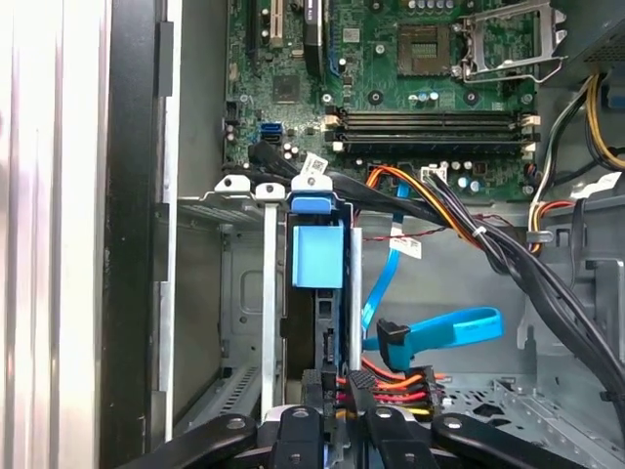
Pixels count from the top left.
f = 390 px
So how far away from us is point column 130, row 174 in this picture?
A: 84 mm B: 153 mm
B
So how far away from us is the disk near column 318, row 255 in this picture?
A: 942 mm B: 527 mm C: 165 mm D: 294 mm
C
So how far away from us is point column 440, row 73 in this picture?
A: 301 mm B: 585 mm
A
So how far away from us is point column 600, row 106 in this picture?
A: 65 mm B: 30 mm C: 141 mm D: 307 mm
D
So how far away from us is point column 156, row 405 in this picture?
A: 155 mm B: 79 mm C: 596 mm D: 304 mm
A
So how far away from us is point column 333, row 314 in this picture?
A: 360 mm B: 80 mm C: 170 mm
C
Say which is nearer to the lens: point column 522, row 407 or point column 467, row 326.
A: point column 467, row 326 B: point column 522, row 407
A
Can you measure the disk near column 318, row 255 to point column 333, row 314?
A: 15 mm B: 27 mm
B
